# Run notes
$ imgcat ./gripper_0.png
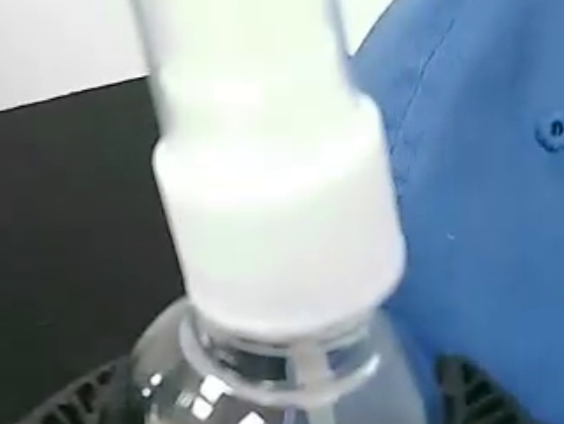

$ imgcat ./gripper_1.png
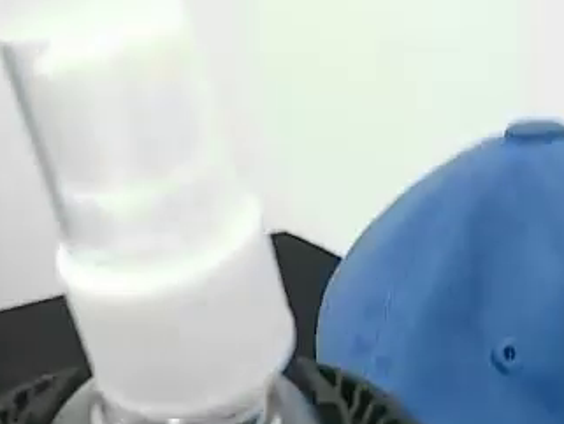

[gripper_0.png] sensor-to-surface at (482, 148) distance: 0.164 m
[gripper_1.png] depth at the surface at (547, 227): 0.193 m
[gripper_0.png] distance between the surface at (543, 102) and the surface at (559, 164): 0.013 m
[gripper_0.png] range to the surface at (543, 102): 0.165 m
